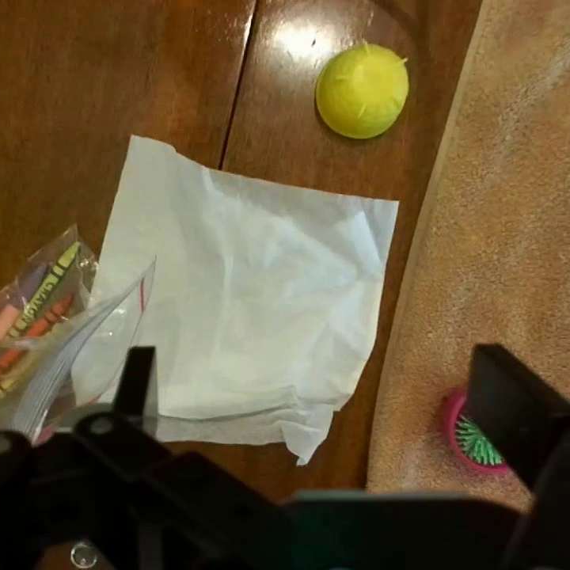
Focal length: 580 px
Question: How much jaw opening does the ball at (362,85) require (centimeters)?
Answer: 5.5

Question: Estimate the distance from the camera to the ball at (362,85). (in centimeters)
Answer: 35.1

